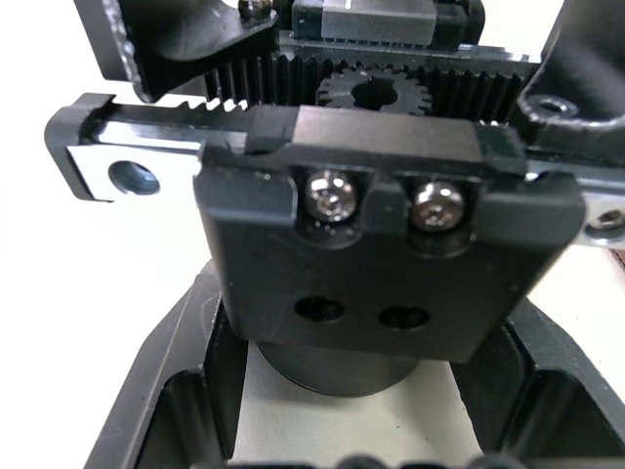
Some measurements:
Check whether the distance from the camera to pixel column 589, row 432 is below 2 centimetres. No.
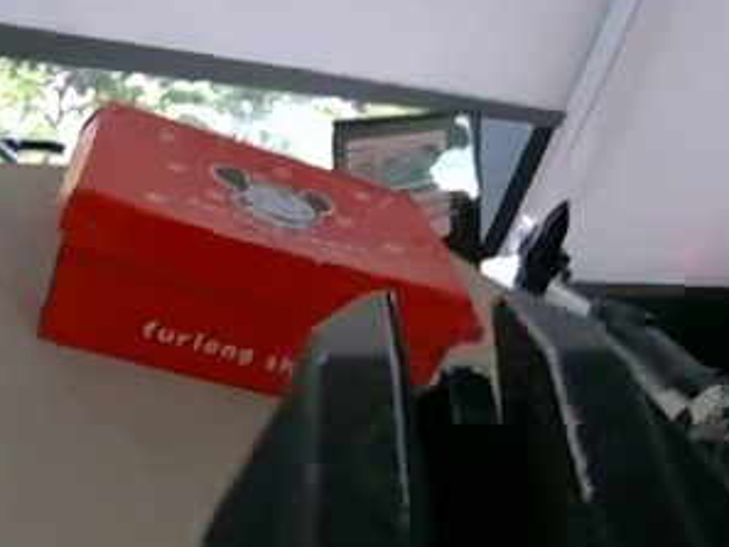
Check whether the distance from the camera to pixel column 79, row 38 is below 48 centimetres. No.
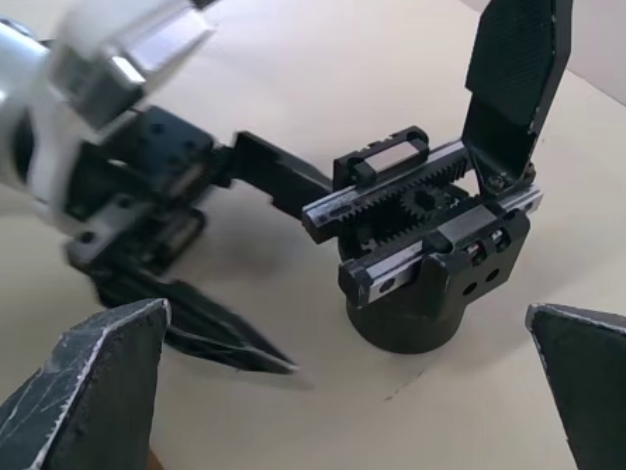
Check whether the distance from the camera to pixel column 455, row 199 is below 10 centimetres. No.
